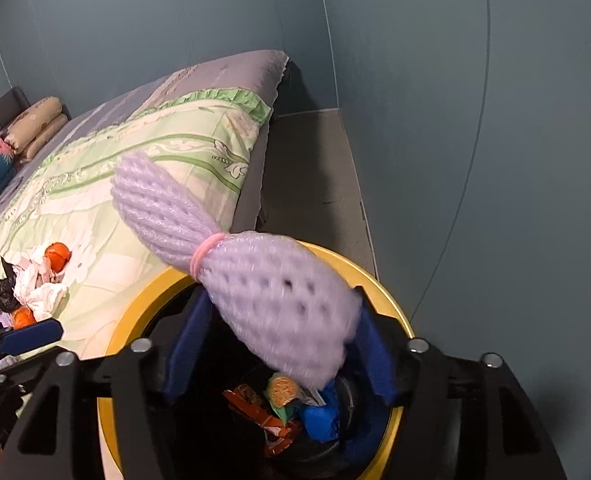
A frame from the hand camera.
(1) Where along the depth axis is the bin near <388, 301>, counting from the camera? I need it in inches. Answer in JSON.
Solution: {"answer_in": 7.9}
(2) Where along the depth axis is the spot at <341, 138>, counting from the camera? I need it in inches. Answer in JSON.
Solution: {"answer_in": 53.6}
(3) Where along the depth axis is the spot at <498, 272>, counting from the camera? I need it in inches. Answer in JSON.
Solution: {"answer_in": 7.2}
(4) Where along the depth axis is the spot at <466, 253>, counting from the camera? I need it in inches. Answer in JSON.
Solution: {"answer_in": 9.6}
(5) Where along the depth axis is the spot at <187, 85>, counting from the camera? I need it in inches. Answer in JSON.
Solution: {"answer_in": 39.2}
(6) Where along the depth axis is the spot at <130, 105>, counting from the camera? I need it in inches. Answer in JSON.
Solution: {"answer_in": 42.5}
